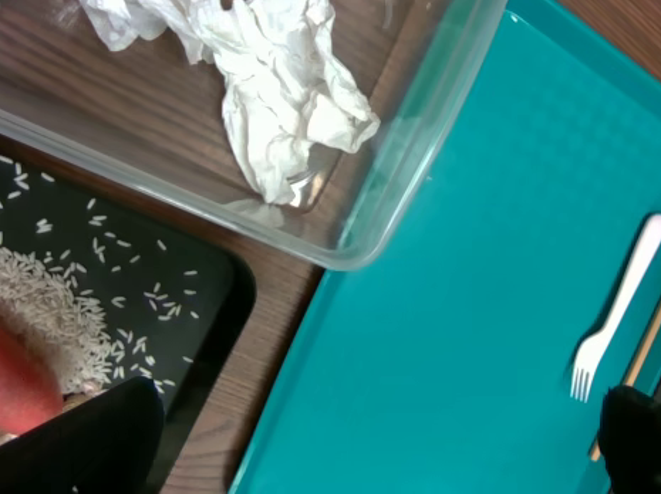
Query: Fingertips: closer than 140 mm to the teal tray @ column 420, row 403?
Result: No.
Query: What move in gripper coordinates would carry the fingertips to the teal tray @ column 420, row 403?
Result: 27 mm to the right, 179 mm down and 175 mm forward.
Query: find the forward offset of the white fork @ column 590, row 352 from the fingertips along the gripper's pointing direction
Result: 217 mm.
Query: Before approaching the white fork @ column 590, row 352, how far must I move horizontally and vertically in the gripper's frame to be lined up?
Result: 164 mm to the right and 168 mm down.
